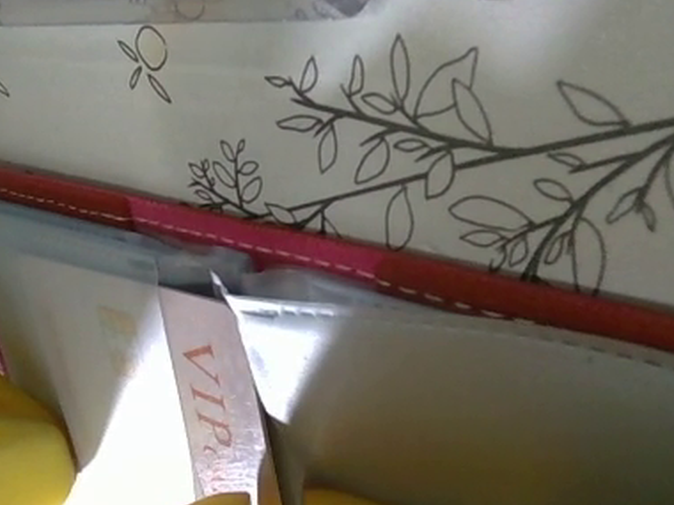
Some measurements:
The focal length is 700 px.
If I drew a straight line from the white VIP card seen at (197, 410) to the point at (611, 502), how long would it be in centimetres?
5.6 cm
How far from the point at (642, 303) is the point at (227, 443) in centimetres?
6.0 cm
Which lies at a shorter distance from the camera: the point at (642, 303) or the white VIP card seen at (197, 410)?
The point at (642, 303)
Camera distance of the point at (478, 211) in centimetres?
6.6 cm
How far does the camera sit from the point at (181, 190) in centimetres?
9.2 cm
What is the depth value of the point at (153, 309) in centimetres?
9.6 cm
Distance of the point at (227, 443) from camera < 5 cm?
No
